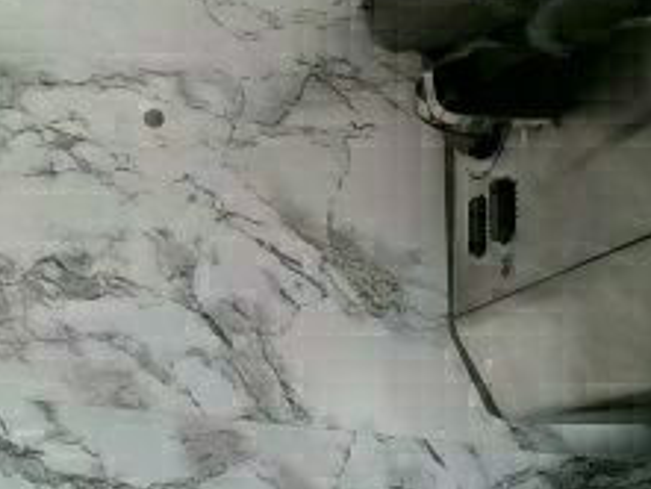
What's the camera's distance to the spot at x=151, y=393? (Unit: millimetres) 255
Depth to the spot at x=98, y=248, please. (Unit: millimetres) 261
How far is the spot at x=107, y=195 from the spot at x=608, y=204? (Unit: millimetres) 148
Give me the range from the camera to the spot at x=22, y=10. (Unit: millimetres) 272
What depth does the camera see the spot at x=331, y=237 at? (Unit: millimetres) 276
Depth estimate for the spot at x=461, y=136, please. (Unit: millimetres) 238
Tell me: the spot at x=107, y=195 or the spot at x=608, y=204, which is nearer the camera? spot at x=608, y=204
